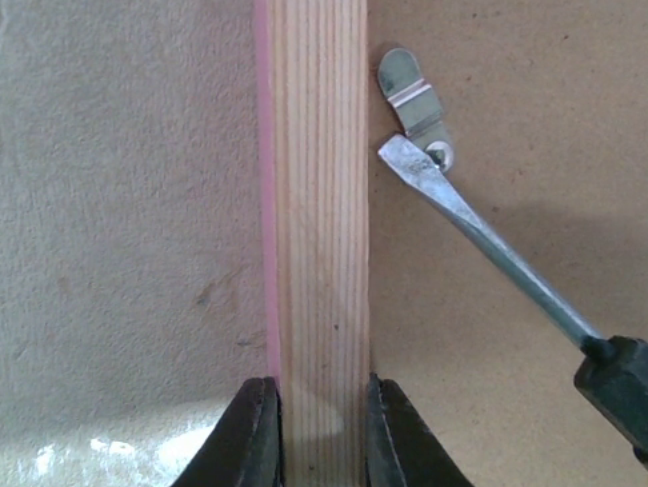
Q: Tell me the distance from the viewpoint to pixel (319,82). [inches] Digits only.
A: 2.9
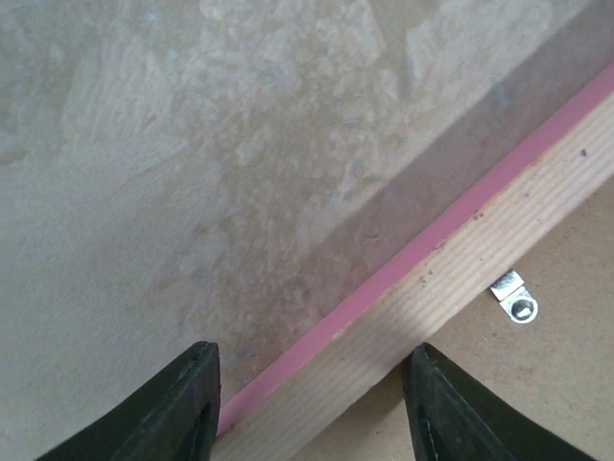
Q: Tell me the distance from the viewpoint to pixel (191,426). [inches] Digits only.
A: 2.9
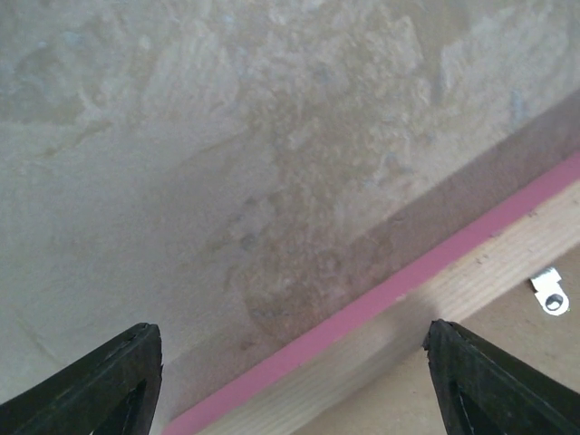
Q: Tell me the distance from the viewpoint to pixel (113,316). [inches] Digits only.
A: 4.6
